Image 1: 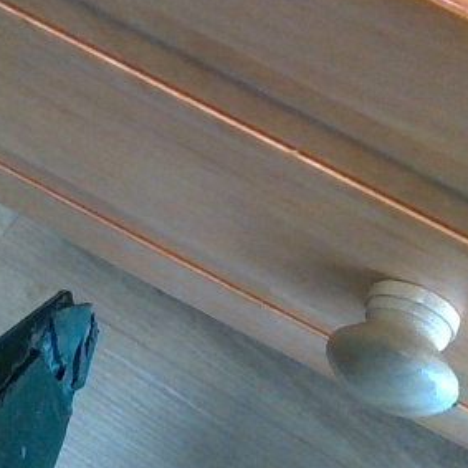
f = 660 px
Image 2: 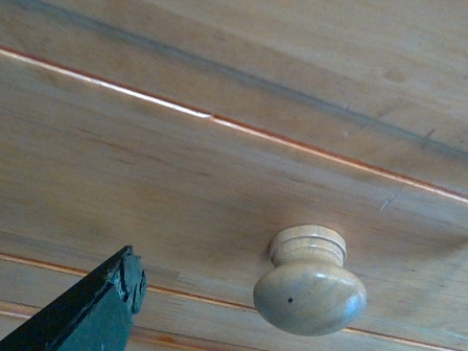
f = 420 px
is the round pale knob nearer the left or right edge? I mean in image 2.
right
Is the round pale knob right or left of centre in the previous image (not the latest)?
right
